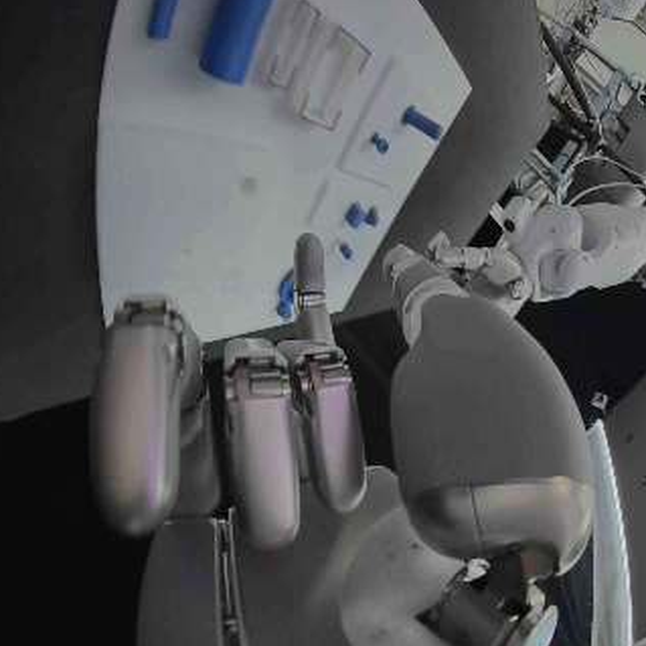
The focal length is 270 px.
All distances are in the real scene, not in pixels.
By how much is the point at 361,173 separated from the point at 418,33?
0.141 metres

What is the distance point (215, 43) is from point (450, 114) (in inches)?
12.32

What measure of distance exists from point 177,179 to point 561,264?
44.6 cm

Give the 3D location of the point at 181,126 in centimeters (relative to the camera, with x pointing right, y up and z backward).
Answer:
(-10.9, 11.4, -17.0)

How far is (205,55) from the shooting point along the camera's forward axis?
0.131 metres

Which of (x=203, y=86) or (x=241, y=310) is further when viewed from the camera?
(x=241, y=310)

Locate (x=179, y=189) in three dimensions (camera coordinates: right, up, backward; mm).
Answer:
(-122, 87, -202)

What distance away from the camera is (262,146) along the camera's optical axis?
0.218m

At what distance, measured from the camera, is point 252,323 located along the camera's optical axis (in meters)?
0.383

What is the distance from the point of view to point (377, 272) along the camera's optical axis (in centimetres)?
50.9

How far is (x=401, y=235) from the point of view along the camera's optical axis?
0.467 meters

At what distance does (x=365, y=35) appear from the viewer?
18.4cm

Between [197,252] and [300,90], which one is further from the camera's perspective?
[197,252]

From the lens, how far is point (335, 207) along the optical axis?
317 mm

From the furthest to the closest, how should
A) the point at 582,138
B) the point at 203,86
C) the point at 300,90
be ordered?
the point at 582,138
the point at 300,90
the point at 203,86

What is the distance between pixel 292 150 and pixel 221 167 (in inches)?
2.66

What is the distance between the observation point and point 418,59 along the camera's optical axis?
22.1cm

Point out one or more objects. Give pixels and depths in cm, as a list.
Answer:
- board [213, 132]: 18.7 cm
